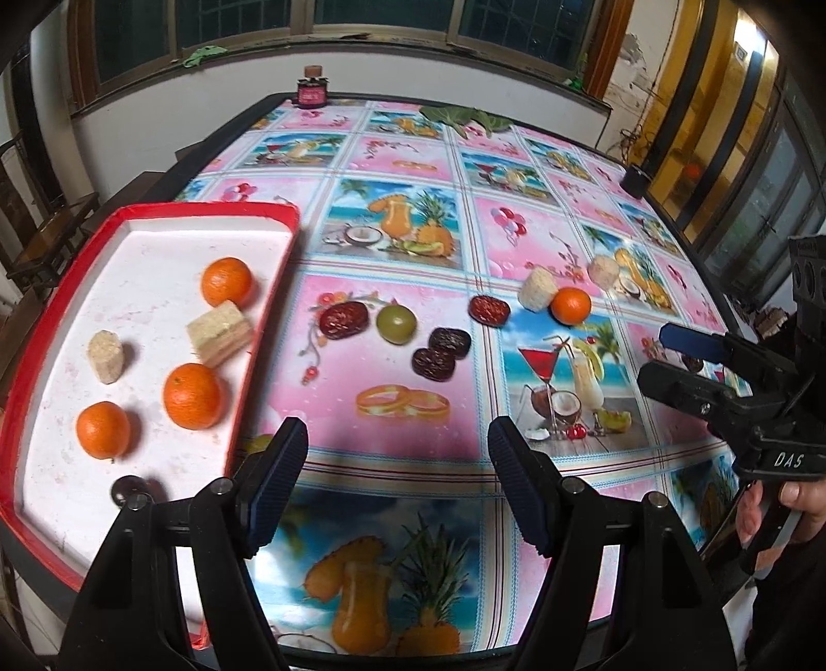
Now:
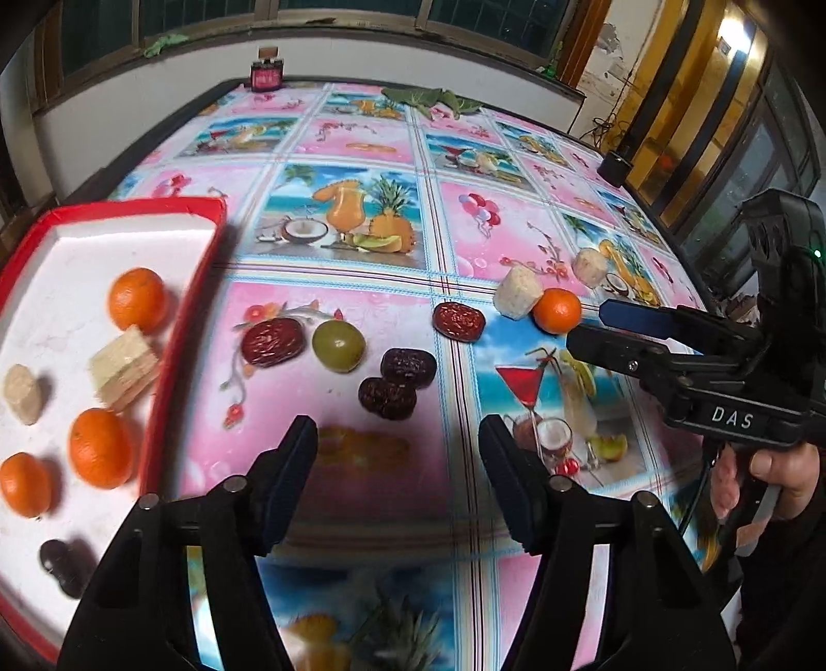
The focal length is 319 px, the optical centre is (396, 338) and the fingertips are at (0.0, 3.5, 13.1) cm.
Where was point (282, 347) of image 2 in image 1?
[353, 322]
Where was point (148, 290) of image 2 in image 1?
[240, 275]
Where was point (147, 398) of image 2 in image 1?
[237, 358]
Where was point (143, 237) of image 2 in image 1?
[219, 234]
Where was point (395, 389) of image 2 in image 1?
[440, 356]
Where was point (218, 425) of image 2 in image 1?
[296, 381]
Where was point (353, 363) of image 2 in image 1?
[407, 337]
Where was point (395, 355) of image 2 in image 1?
[440, 332]
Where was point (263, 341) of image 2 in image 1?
[338, 317]
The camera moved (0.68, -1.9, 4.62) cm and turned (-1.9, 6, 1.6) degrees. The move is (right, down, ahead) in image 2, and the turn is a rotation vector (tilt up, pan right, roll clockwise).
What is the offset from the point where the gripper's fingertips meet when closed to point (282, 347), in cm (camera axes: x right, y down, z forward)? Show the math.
Same point in image 1: (353, 322)
Lens distortion: too large to triangulate
Depth ~ 14.4 cm
Right of the camera ~ -5.4 cm
Down from the camera ~ 0.4 cm
From the fingertips = (right, down, depth) - fingertips = (-5.4, 0.4, 14.4) - (0.0, 3.5, 13.1) = (-5.4, -3.1, 1.3) cm
Would the fingertips close on that exact spot? no
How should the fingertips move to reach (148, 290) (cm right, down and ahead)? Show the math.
Same point in image 1: (240, 275)
Lens distortion: too large to triangulate
Depth ~ 12.5 cm
Right of the camera ~ -12.7 cm
Down from the camera ~ -2.4 cm
From the fingertips = (right, down, depth) - fingertips = (-12.7, -2.4, 12.5) - (0.0, 3.5, 13.1) = (-12.7, -5.9, -0.6) cm
Would the fingertips close on that exact spot? no
